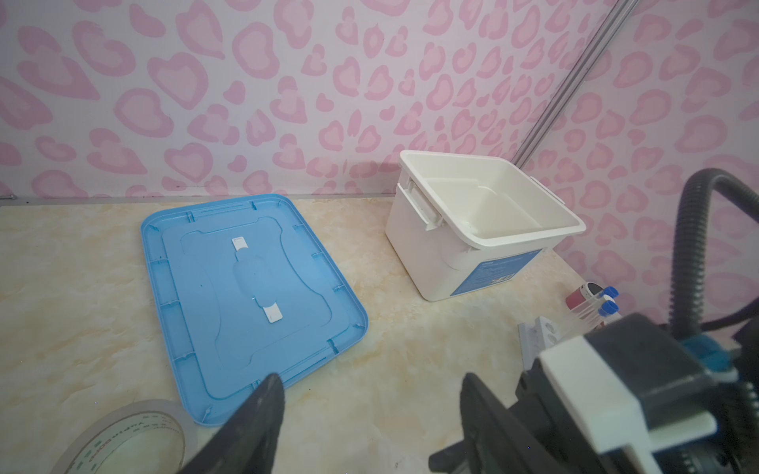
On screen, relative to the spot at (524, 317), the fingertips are lower.
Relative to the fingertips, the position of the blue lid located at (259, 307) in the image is higher.
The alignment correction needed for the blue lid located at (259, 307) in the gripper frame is 6.1 in to the left and 6.7 in down.
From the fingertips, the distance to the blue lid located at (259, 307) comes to 13.1 in.
